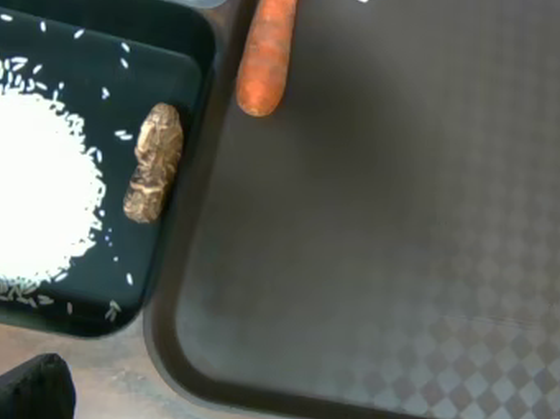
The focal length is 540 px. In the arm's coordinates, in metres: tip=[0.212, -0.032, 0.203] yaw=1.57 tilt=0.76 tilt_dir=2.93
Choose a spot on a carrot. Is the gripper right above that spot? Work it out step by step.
Carrot: pixel (268, 45)
Spot straight below the gripper: (246, 357)
Gap right in the image ≈ 0.003 m
Gap up in the image ≈ 0.190 m
Image right, in the arm's axes = (cos(yaw), sin(yaw)) = (cos(1.57), sin(1.57)) = (0.001, 1.000)
Image up, in the arm's axes = (-sin(yaw), cos(yaw)) = (-1.000, 0.001)
Move = gap right × image right + gap up × image up = 0.003 × (0.001, 1.000) + 0.190 × (-1.000, 0.001) = (-0.190, 0.003) m
Target = tip + move = (0.212, -0.032) + (-0.190, 0.003) = (0.022, -0.029) m
Distance to move = √((-0.190)² + 0.003²) = 0.190 m
Lined up (within 0.02 m)? 0.190 ≥ 0.02, so no
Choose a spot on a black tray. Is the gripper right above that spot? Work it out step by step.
Black tray: pixel (375, 303)
Spot straight below the gripper: (246, 357)
Gap right in the image ≈ 0.073 m
Gap up in the image ≈ 0.031 m
Image right, in the arm's axes = (cos(yaw), sin(yaw)) = (cos(1.57), sin(1.57)) = (0.001, 1.000)
Image up, in the arm's axes = (-sin(yaw), cos(yaw)) = (-1.000, 0.001)
Move = gap right × image right + gap up × image up = 0.073 × (0.001, 1.000) + 0.031 × (-1.000, 0.001) = (-0.031, 0.073) m
Target = tip + move = (0.212, -0.032) + (-0.031, 0.073) = (0.181, 0.041) m
Distance to move = √((-0.031)² + 0.073²) = 0.079 m
Lined up (within 0.02 m)? 0.079 ≥ 0.02, so no
